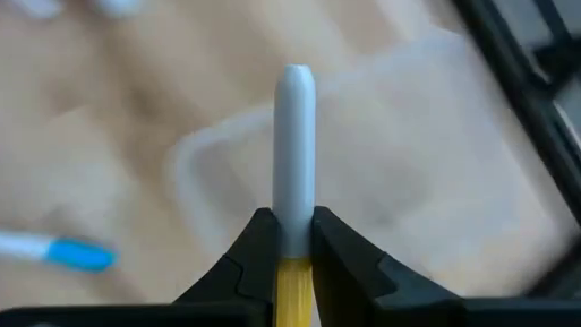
### Distance of the spot at pixel (467, 49) from the lens? Use inches. Roughly is fine. Leave out the unit.
12

### Where along the depth axis is the spot at pixel (264, 52), counting from the camera? Use inches. Roughly is fine. Leave out the unit.
10

### Estimate the distance from the camera to the spot at pixel (40, 42). Use inches. Roughly is fine. Leave out the unit.
8

### Estimate, in the real 3D scene, the distance from the spot at pixel (225, 280) to the spot at pixel (40, 42). Use inches. Roughly is fine. Leave out the unit.
9

### What's the distance from my viewpoint to the spot at pixel (305, 162)? Use inches. Roughly is fine. Leave out the unit.
4

### How far from the camera would you say the spot at pixel (162, 211) is? Use inches. Roughly is fine. Leave out the unit.
9

